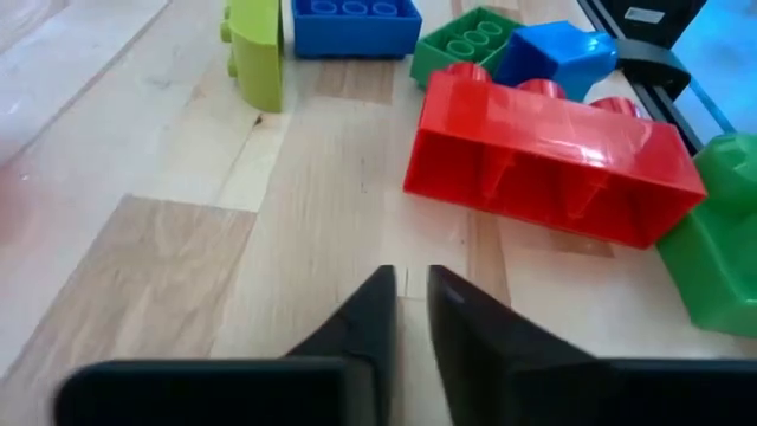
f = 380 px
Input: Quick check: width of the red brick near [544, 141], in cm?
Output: 4.7 cm
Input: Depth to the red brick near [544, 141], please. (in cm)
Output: 12.8 cm
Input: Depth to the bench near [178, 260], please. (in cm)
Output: 11.8 cm
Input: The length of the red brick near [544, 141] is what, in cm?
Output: 9.6 cm
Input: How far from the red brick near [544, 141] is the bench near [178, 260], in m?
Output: 0.125 m
